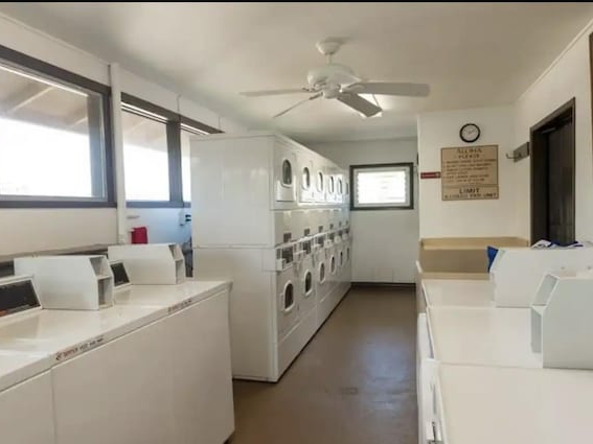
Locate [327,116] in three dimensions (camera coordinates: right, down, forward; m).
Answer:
(0.28, -0.96, 3.82)

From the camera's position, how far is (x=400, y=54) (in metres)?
2.31

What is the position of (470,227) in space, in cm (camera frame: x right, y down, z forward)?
(193, 6, 469)

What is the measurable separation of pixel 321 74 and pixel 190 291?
1.33 m

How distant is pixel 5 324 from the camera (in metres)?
1.68

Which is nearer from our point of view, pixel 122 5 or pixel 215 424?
pixel 122 5

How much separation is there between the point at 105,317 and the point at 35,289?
1.40 ft

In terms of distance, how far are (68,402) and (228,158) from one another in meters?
2.27

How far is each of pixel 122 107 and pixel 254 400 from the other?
251 centimetres

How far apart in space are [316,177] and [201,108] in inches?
56.7

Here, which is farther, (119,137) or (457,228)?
(457,228)

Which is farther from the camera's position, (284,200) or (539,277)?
(284,200)

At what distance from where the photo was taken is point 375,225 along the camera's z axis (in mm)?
6922

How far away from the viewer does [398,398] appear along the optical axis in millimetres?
3079

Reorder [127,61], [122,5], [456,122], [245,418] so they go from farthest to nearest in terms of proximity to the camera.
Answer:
[456,122]
[245,418]
[127,61]
[122,5]

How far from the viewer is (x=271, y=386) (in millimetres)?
3371

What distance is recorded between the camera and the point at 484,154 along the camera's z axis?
4598 mm

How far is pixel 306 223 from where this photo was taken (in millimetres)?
4283

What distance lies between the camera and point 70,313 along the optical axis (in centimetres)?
186

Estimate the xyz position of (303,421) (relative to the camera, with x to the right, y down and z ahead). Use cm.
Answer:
(5, 133, 281)

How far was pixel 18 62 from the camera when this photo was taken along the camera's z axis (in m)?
2.43

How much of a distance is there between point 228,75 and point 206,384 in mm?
1669

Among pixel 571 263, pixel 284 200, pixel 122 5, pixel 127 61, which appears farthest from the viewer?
pixel 284 200
